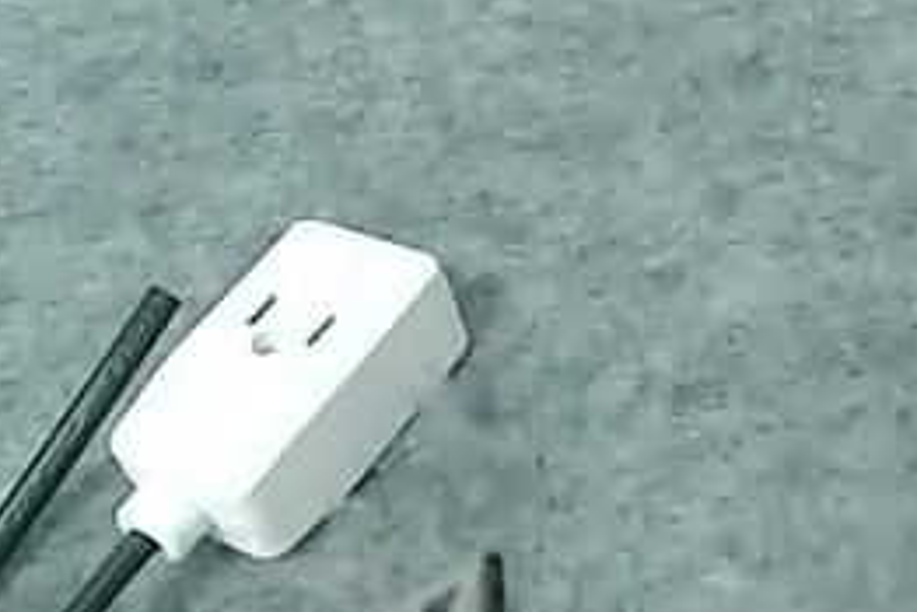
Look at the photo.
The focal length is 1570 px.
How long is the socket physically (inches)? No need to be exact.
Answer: 2 in
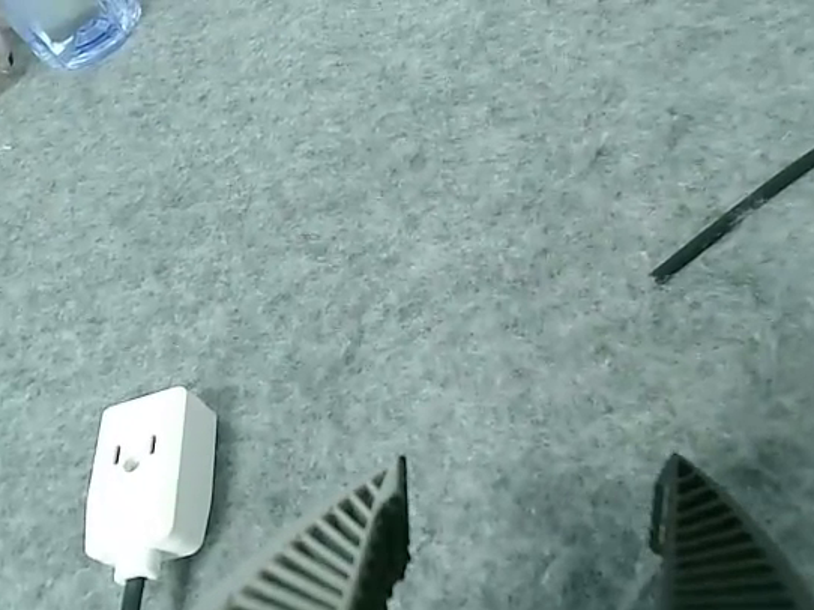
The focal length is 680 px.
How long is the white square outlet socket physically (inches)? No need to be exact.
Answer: 2 in
